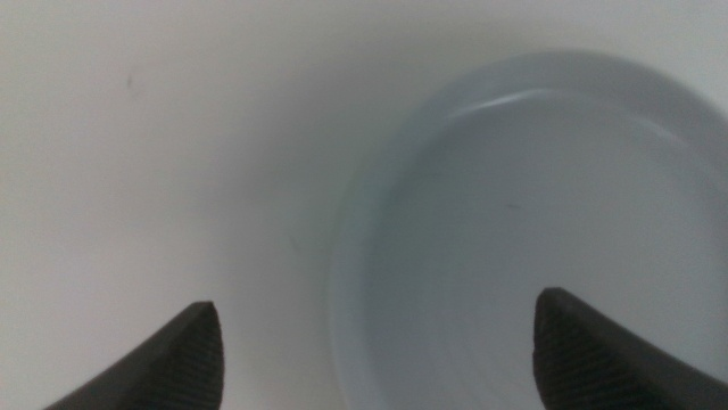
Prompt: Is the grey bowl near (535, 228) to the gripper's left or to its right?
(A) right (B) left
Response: A

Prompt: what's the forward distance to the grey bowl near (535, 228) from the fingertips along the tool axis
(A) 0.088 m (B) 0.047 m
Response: A

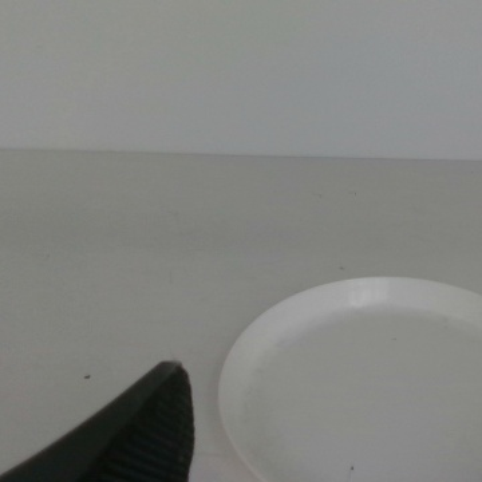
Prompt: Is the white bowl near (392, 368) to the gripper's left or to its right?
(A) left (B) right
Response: B

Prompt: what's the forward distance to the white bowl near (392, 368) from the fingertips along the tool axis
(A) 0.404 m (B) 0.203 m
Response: B

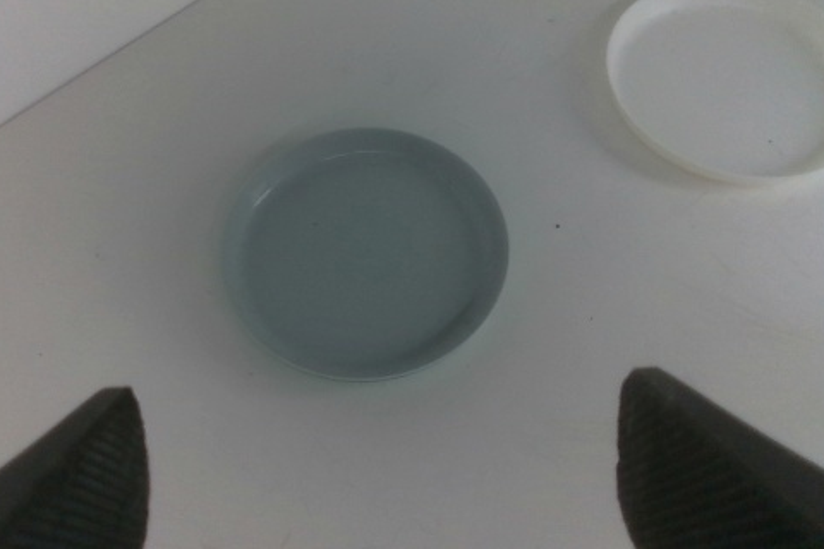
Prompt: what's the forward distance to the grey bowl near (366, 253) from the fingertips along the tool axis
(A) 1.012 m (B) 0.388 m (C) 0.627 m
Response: B

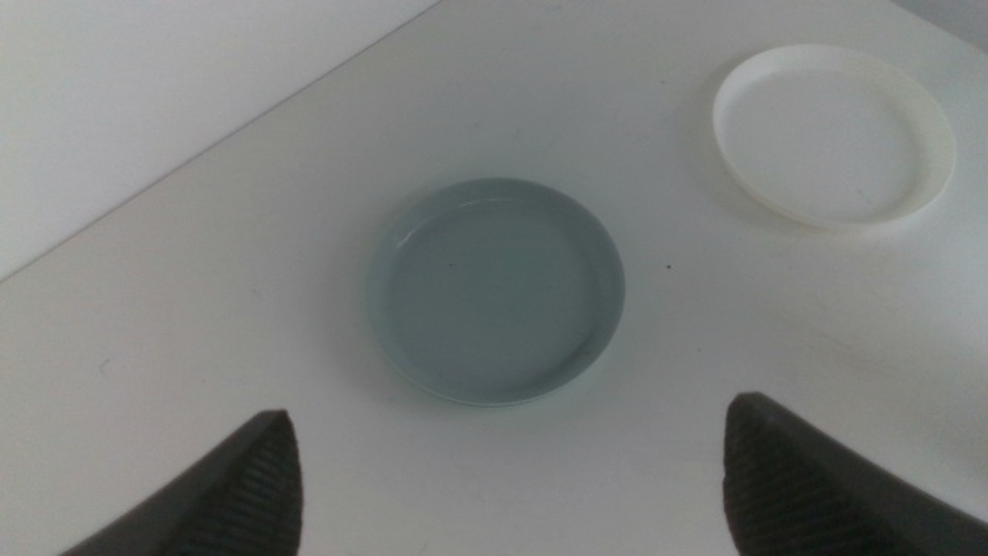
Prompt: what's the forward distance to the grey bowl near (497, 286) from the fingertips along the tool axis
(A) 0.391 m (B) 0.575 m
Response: A

